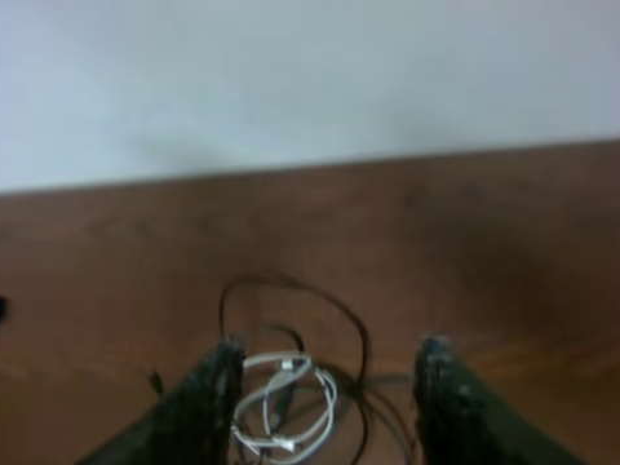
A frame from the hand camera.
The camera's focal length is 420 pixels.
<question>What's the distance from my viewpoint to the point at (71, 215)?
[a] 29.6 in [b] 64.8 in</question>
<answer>a</answer>
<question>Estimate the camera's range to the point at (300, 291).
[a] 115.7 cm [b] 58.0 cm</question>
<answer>b</answer>
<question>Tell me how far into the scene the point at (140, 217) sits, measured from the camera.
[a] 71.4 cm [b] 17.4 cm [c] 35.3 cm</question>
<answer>a</answer>
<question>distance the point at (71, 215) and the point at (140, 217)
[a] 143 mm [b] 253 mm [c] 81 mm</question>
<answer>a</answer>
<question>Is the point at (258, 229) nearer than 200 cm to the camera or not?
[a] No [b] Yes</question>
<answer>b</answer>
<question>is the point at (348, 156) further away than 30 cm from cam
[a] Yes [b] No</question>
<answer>a</answer>
